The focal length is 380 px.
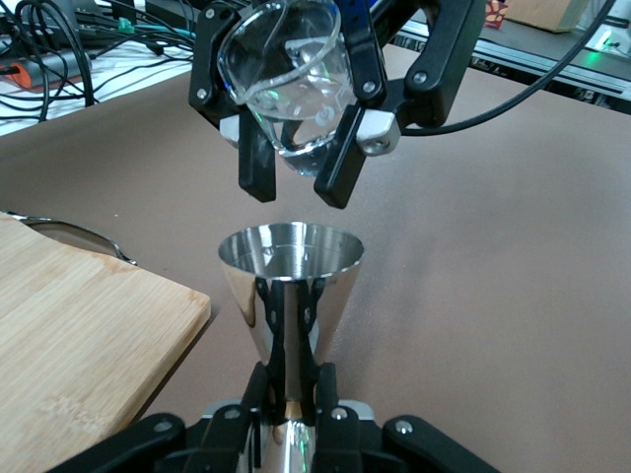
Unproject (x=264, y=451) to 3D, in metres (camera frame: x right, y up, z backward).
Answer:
(-0.019, -0.076, -0.136)

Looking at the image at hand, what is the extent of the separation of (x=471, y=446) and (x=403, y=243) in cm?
18.2

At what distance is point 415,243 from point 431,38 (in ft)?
0.726

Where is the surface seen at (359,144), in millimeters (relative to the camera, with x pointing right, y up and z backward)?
(18, 43, -171)

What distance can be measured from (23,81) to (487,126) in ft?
2.281

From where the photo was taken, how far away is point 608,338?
31.1cm

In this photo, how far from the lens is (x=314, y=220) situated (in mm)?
361

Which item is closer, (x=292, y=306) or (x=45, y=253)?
(x=292, y=306)

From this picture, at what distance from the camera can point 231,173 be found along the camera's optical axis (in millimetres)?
399

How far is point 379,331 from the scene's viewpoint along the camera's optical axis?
274 mm

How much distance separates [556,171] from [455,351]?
1.427 feet

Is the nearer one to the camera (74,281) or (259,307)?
(259,307)

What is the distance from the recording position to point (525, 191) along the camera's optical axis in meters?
0.495

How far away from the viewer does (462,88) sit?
0.843 metres

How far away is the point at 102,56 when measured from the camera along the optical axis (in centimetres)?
60.0

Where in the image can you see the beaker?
(286, 74)

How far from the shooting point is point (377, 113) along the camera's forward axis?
168 millimetres

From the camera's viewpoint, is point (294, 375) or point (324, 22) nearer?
point (294, 375)
